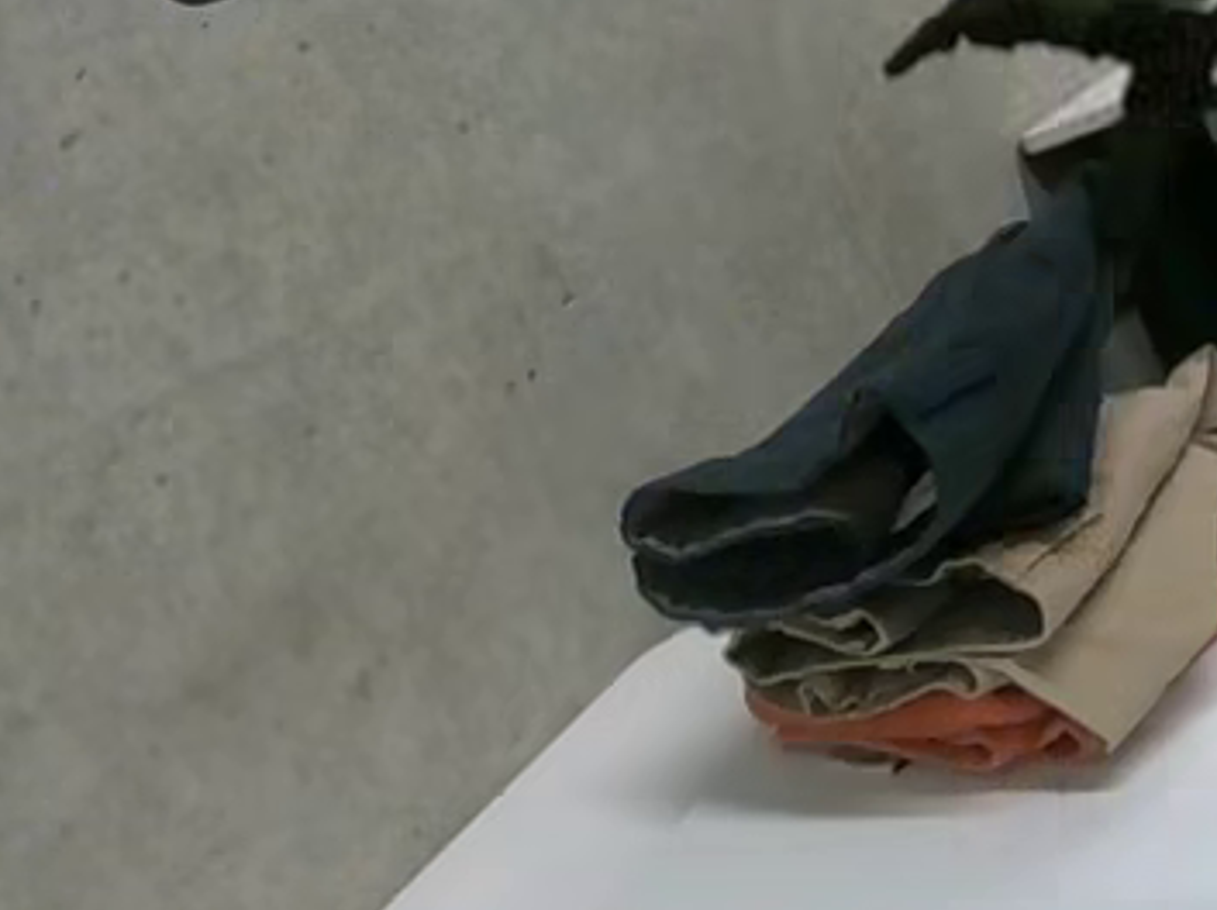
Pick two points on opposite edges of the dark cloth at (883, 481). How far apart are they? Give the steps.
Real size ~ 23.0 cm
Edges: (692, 619), (1109, 319)
Size in the image = sqrt((1109 - 692)**2 + (619 - 319)**2) = 514 px
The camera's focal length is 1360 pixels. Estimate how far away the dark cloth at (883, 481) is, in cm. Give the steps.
Distance from the camera = focal length * real size / size in the image = 1360 * 23.0 / 514 = 60.9 cm
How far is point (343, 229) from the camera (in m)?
0.843
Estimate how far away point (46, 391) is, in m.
0.668
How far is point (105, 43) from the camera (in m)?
0.746
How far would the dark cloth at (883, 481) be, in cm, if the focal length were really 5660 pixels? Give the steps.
Distance from the camera = focal length * real size / size in the image = 5660 * 23.0 / 514 = 253.3 cm
